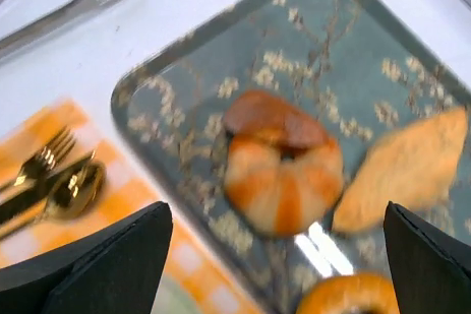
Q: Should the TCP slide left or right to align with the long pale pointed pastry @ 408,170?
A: Right.
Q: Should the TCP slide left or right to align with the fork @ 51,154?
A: Left.
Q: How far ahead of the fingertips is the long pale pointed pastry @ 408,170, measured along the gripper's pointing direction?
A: 0.140 meters.
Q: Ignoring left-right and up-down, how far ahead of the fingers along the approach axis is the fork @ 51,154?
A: 0.154 meters.
